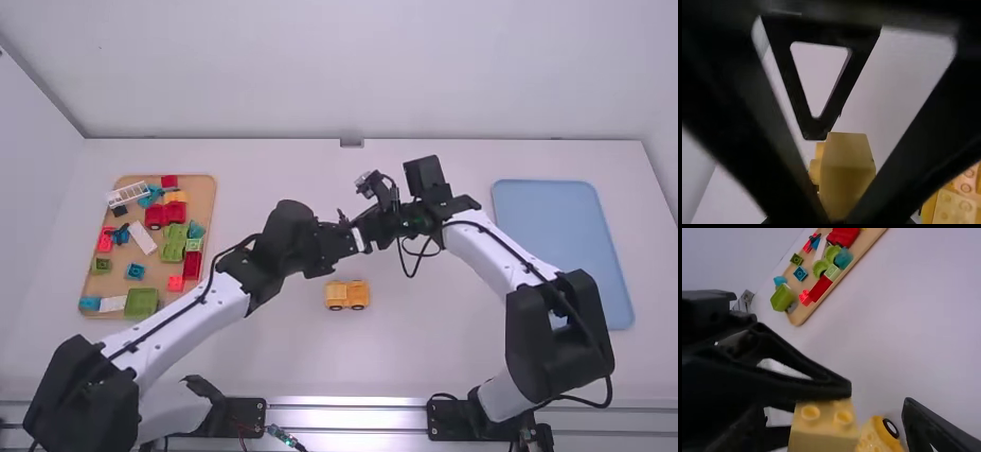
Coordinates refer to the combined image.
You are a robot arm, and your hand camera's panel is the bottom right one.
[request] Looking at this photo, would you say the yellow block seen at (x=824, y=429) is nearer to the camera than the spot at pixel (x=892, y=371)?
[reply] Yep.
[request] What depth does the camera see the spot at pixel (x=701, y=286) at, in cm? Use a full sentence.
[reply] In this image, the depth of the spot at pixel (x=701, y=286) is roughly 69.4 centimetres.
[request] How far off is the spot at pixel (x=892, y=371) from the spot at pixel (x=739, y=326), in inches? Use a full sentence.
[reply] The straight-line distance between the spot at pixel (x=739, y=326) and the spot at pixel (x=892, y=371) is 8.9 inches.
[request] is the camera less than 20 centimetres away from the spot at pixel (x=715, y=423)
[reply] Yep.
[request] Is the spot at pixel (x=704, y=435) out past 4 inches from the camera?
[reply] Nope.
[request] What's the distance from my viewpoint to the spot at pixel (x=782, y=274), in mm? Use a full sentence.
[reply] From the viewpoint of this photo, the spot at pixel (x=782, y=274) is 611 millimetres away.
